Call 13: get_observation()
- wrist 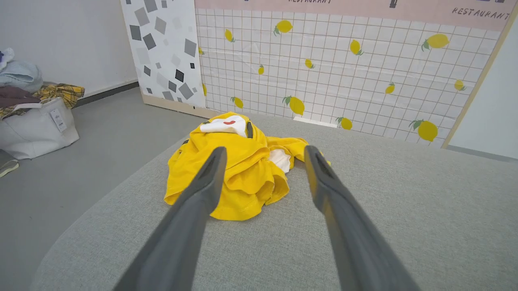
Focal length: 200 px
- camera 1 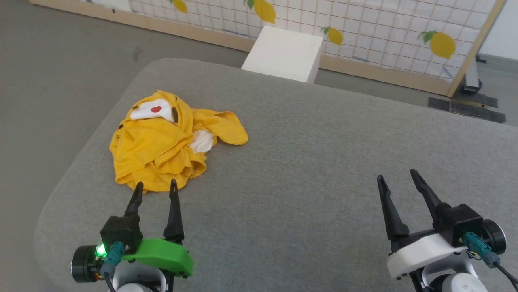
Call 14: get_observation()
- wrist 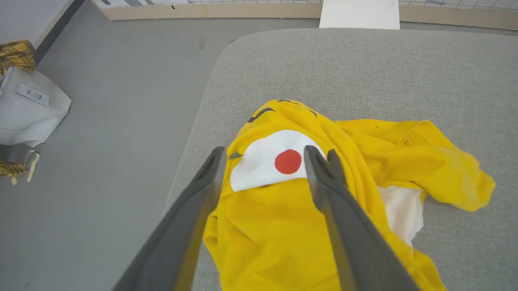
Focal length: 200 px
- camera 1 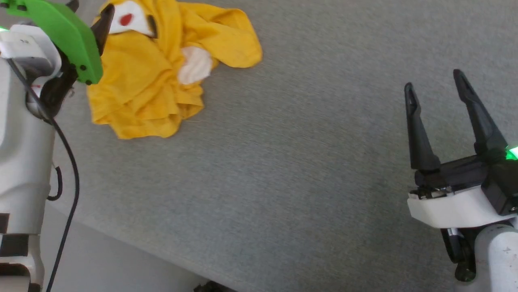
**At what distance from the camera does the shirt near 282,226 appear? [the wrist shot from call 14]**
14.7 centimetres.

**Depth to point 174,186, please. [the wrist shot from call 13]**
27.5 centimetres.

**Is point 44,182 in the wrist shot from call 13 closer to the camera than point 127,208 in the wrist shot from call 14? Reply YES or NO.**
NO.

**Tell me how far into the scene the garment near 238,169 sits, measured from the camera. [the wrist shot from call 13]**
25.9 centimetres.

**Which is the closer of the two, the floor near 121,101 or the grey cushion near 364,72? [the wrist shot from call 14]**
The grey cushion.

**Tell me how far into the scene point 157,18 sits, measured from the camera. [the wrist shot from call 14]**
93.6 centimetres.

